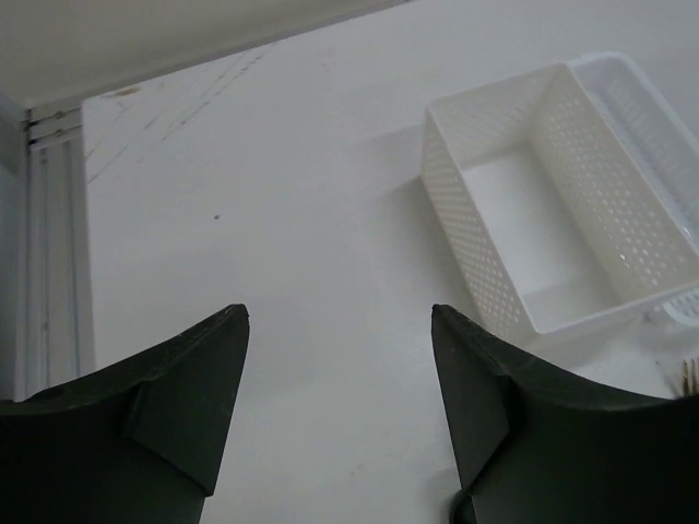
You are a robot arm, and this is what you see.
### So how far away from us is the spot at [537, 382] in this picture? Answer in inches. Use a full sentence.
From where the picture was taken, the spot at [537, 382] is about 3.1 inches away.

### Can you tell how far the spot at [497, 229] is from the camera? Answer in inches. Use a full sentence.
The spot at [497, 229] has a depth from the camera of 15.5 inches.

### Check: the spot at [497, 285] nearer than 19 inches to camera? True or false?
True

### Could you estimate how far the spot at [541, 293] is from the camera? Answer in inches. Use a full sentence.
In this image, the depth of the spot at [541, 293] is roughly 14.4 inches.

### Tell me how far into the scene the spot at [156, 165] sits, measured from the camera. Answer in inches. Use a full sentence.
The camera's distance to the spot at [156, 165] comes out to 18.1 inches.

